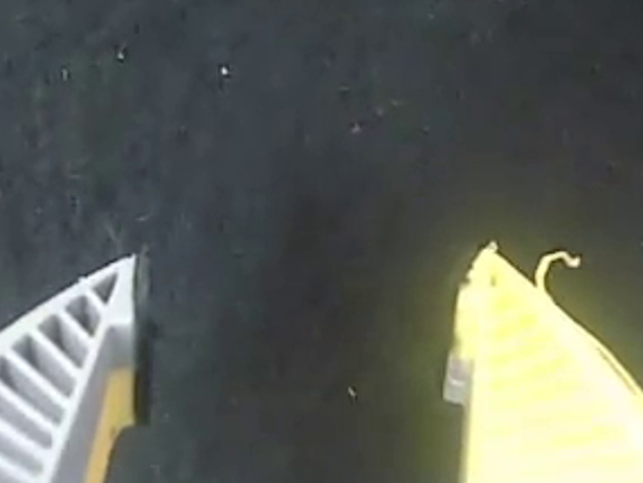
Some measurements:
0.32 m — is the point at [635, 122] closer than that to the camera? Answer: yes
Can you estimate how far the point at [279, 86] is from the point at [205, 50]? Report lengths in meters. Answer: 0.016 m
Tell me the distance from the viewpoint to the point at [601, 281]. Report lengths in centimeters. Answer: 18.9 cm
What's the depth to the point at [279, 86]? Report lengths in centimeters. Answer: 18.9 cm
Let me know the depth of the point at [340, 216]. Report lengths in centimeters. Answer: 18.6 cm
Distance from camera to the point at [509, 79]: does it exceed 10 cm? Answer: yes
